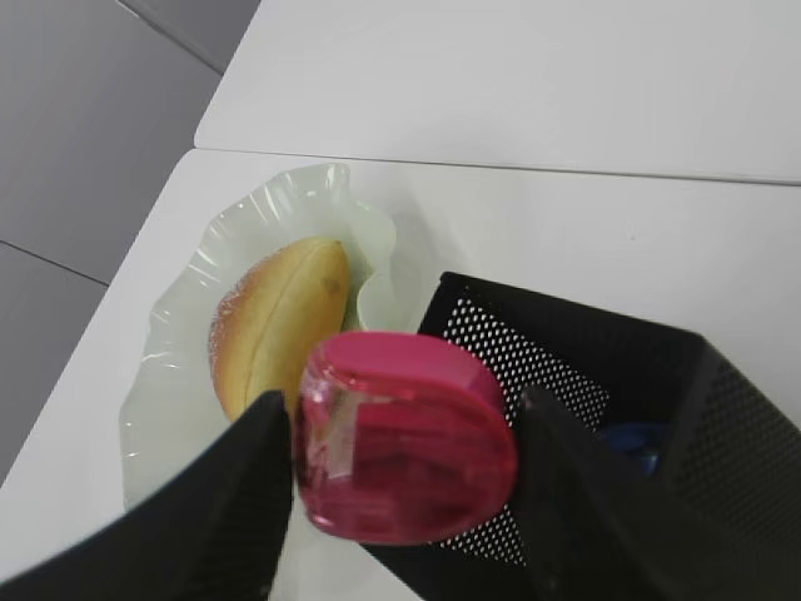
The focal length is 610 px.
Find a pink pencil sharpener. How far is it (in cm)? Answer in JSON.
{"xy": [408, 437], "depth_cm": 10.6}
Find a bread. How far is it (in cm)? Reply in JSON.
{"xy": [278, 318], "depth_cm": 32.6}
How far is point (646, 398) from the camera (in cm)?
20.2
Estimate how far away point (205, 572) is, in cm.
7.2
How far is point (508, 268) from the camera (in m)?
0.31
